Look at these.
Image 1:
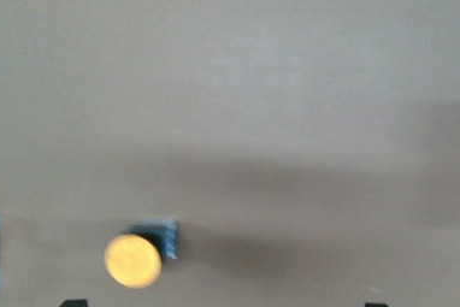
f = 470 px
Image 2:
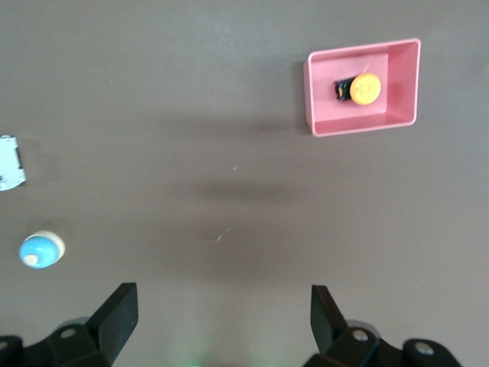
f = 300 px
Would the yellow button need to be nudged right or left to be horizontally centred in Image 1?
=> right
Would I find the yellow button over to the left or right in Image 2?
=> right
